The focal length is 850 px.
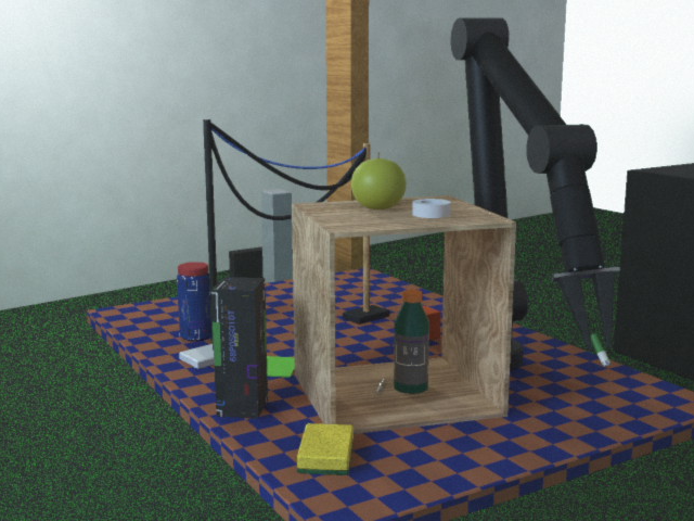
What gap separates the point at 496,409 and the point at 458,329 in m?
0.180

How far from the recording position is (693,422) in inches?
49.84

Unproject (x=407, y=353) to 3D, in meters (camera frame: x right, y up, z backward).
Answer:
(0.093, -0.144, -1.330)

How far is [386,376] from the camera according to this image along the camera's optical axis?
1.418m

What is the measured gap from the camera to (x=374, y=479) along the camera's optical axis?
1088 mm

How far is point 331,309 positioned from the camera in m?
1.164

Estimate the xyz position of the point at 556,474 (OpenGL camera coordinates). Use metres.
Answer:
(0.275, -0.282, -1.133)

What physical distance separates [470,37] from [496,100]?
11.3cm

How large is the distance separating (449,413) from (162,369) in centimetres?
50.9

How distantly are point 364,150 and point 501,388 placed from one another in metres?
0.591

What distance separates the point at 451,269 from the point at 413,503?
498 mm

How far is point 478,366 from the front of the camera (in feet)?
4.436

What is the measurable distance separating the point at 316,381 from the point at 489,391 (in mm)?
268

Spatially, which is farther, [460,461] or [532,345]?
[532,345]

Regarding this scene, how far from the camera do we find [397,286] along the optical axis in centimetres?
199.2

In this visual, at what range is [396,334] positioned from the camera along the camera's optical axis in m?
1.338

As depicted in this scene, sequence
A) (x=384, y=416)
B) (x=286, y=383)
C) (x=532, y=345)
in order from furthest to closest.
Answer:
(x=532, y=345)
(x=286, y=383)
(x=384, y=416)

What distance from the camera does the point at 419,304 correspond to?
1.329m

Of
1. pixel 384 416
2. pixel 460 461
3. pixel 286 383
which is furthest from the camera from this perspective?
pixel 286 383

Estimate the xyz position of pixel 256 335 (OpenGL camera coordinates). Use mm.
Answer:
(-132, -110, -1238)

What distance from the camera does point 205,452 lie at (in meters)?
2.623

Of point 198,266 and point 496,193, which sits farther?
point 198,266
